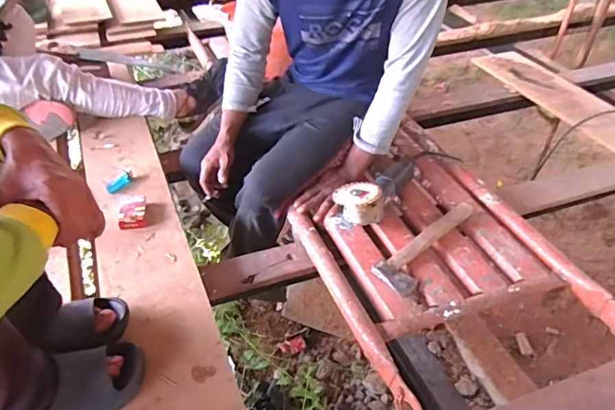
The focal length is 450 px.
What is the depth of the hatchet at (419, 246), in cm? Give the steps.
Edges: (377, 278), (473, 209)
True size ≈ 25.0 cm
Apparent size = √((473 - 377)² + (278 - 209)²) = 118 px
Distance from the camera = focal length · true size / apparent size = 450 · 25.0 / 118 = 95.3 cm
